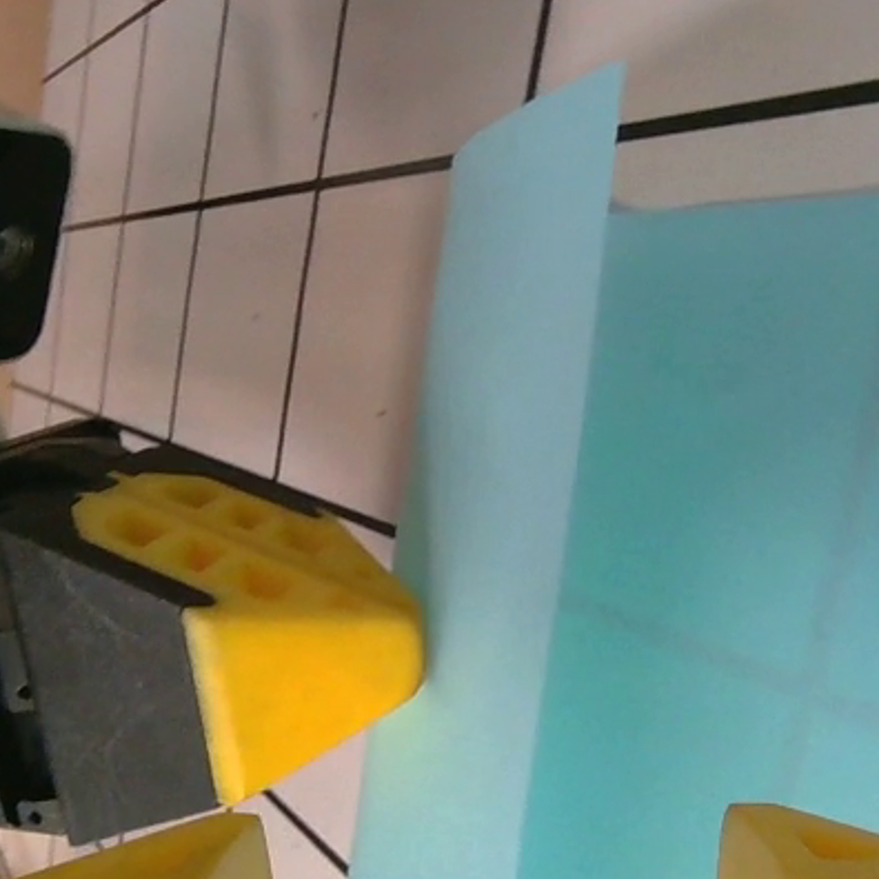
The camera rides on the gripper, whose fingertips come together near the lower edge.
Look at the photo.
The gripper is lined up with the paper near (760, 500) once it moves 5 centimeters right and 1 centimeter up.
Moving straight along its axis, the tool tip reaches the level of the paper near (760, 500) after 8 centimeters.
